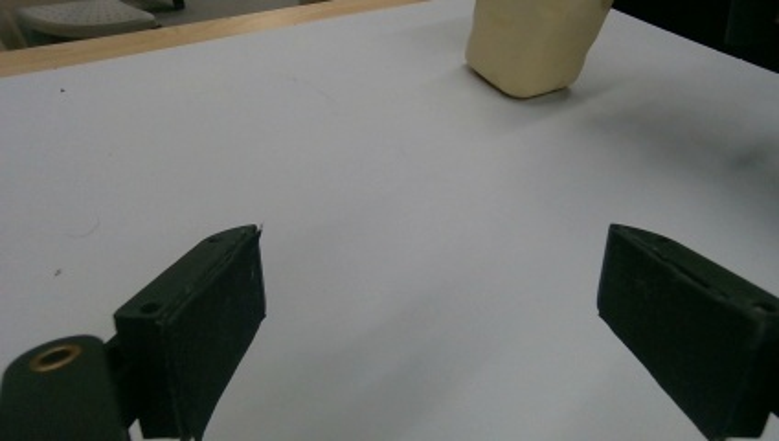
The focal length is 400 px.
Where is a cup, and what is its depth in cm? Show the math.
Location: (528, 46)
Endpoints: (467, 49), (588, 49)
Apparent size = 588 - 467 = 121 px
Physical size ≈ 9.6 cm
Distance = focal length × physical size / apparent size = 400 × 9.6 / 121 = 31.7 cm
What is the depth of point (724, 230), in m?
0.243
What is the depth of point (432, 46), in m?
0.387
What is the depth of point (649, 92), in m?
0.360
